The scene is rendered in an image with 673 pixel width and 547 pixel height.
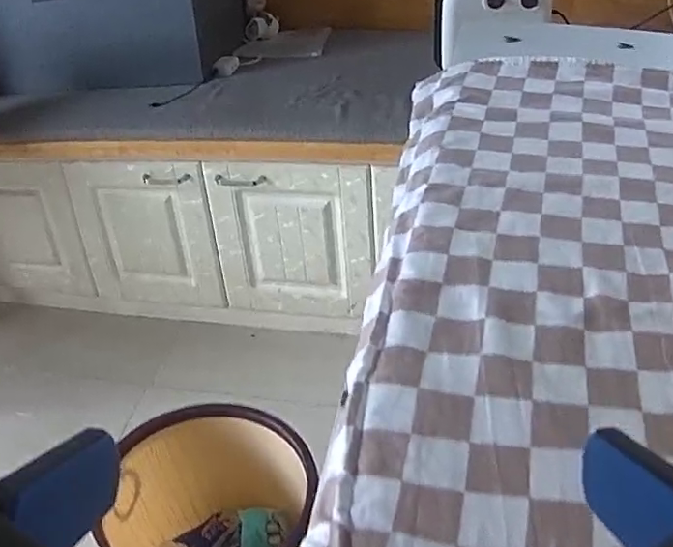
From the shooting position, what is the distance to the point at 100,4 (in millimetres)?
1451

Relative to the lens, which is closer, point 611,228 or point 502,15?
point 611,228

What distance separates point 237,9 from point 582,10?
843 mm

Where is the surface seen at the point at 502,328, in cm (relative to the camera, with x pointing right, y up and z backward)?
(12.1, -4.0, -51.5)

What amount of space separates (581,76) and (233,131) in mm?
693

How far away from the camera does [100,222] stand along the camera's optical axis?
156.4 cm

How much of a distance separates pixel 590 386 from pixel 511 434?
0.238ft

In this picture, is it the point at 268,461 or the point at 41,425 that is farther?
the point at 41,425

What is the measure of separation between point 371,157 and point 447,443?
91.5cm

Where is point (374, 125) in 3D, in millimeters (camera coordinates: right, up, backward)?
(70, 273, -1306)

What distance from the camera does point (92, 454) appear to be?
0.116m

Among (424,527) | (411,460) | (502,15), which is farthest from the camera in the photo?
(502,15)

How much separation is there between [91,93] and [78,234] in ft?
1.077

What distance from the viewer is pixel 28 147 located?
4.705 feet

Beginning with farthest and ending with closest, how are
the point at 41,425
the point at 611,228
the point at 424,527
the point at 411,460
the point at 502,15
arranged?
1. the point at 41,425
2. the point at 502,15
3. the point at 611,228
4. the point at 411,460
5. the point at 424,527

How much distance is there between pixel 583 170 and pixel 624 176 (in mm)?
43

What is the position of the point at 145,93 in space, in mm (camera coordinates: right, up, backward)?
(-425, 398, -1527)

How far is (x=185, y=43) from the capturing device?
58.18 inches

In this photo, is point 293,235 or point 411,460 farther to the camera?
point 293,235

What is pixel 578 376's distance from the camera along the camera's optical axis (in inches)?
18.53

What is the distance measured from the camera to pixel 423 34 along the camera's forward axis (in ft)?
5.490

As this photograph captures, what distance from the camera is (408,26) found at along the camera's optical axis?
1.723 metres

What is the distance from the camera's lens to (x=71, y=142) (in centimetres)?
140.0
